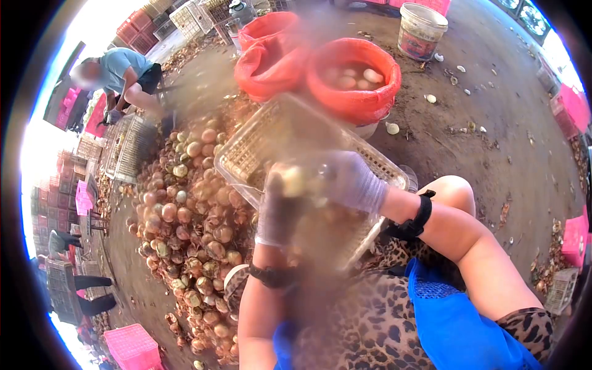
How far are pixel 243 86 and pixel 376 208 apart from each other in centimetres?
59.3

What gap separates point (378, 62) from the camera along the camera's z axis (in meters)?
0.550

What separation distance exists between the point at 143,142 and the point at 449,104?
2.150 meters

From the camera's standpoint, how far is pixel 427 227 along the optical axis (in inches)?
10.30

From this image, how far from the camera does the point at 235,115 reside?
2.906ft

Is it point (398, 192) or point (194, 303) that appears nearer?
point (398, 192)

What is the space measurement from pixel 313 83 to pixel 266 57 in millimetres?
303

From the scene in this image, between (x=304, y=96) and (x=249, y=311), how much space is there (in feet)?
2.020

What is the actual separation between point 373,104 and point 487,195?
0.812m

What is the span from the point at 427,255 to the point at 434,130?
776 mm

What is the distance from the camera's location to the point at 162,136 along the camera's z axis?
3.356 ft

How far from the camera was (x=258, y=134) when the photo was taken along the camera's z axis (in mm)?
657

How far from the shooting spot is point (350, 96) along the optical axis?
1.680ft

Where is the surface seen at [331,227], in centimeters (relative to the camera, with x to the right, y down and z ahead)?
(6.5, 13.0, 65.9)

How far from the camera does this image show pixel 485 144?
2.486 ft

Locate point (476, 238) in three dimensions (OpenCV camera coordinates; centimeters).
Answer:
(26.8, 7.8, 21.6)

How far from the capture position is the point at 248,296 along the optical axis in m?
0.293

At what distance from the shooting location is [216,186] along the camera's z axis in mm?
826

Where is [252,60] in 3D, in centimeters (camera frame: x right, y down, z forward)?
(-23.6, -50.7, 58.4)
